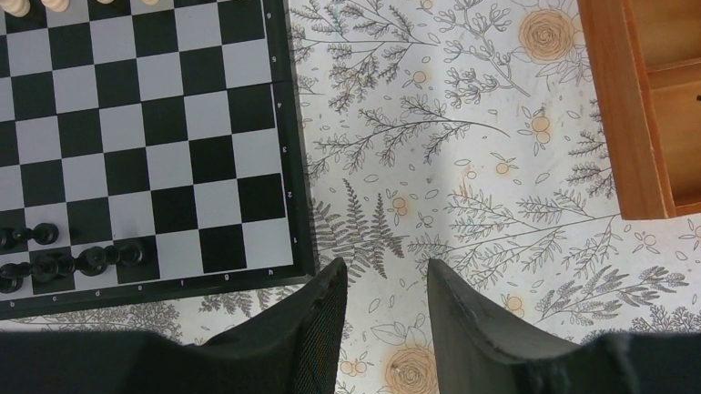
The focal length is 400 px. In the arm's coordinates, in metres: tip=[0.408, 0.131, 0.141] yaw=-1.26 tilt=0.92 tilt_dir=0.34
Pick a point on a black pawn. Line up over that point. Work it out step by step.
Black pawn: pixel (44, 234)
Spot straight below the gripper: (399, 254)
Gap right in the picture ≈ -0.249 m
Gap up in the picture ≈ 0.017 m
Picture right, in the arm's axes = (cos(yaw), sin(yaw)) = (cos(-1.26), sin(-1.26)) = (0.306, -0.952)
Picture up, in the arm's axes = (-sin(yaw), cos(yaw)) = (0.952, 0.306)
Move = gap right × picture right + gap up × picture up = -0.249 × (0.306, -0.952) + 0.017 × (0.952, 0.306) = (-0.060, 0.242) m
Target = tip + move = (0.408, 0.131) + (-0.060, 0.242) = (0.348, 0.373) m
Length of the move = √((-0.060)² + 0.242²) = 0.249 m
Lined up before moving (within 0.02 m)? 0.249 ≥ 0.02, so no
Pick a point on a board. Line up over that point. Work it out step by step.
Board: pixel (151, 147)
Spot straight below the gripper: (399, 254)
Gap right in the picture ≈ -0.174 m
Gap up in the picture ≈ 0.078 m
Picture right, in the arm's axes = (cos(yaw), sin(yaw)) = (cos(-1.26), sin(-1.26)) = (0.306, -0.952)
Picture up, in the arm's axes = (-sin(yaw), cos(yaw)) = (0.952, 0.306)
Move = gap right × picture right + gap up × picture up = -0.174 × (0.306, -0.952) + 0.078 × (0.952, 0.306) = (0.021, 0.190) m
Target = tip + move = (0.408, 0.131) + (0.021, 0.190) = (0.429, 0.321) m
Length of the move = √(0.021² + 0.190²) = 0.191 m
Lined up before moving (within 0.02 m)? 0.191 ≥ 0.02, so no
